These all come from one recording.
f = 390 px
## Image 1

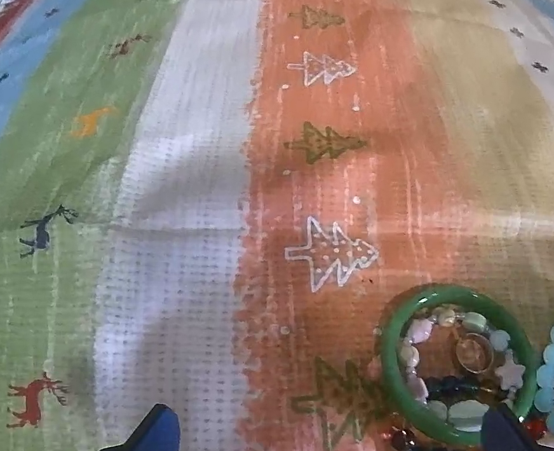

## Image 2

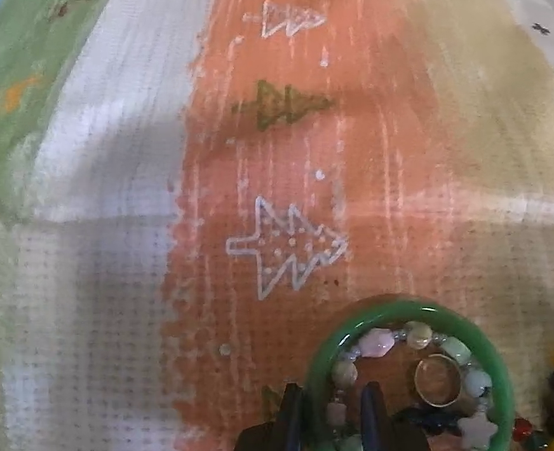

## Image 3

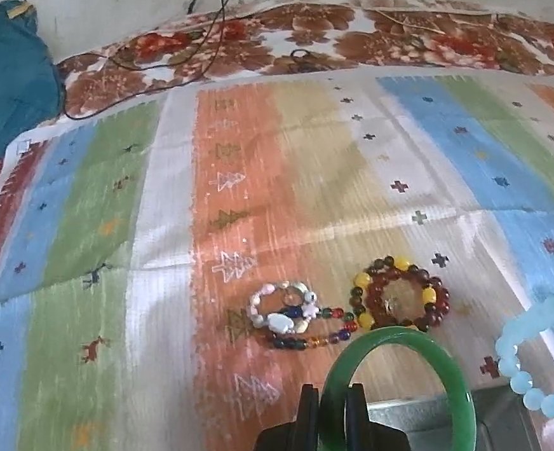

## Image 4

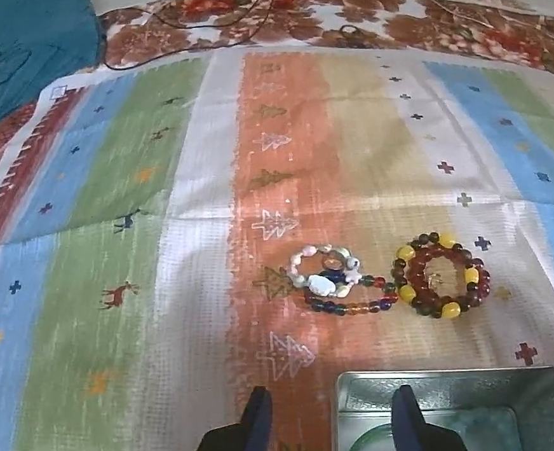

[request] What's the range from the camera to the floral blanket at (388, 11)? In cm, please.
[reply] 76.3 cm.
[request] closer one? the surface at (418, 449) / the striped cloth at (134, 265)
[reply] The surface at (418, 449).
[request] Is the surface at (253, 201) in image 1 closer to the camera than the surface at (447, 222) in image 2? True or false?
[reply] False.
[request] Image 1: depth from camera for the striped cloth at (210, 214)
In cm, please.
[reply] 18.2 cm.
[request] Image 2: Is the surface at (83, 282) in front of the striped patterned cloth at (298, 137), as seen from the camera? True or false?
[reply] True.
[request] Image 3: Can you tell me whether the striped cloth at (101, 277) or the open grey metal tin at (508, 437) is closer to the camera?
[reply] The open grey metal tin.
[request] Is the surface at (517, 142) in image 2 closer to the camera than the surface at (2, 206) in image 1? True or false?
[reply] True.
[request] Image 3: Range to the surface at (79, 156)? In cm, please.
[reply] 56.5 cm.
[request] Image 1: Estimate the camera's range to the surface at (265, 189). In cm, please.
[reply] 19.0 cm.
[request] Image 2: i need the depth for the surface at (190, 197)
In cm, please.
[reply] 14.1 cm.
